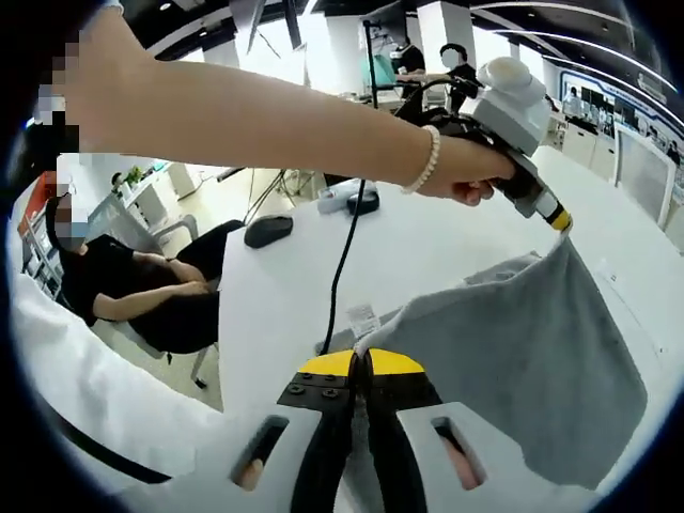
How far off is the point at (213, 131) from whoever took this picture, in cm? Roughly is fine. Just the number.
9

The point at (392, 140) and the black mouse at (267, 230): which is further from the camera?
black mouse at (267, 230)

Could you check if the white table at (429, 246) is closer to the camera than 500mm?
Yes

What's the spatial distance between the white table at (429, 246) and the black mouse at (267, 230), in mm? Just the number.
271

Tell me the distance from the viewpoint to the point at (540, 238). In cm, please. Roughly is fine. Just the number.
29

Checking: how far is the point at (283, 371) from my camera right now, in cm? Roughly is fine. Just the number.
21

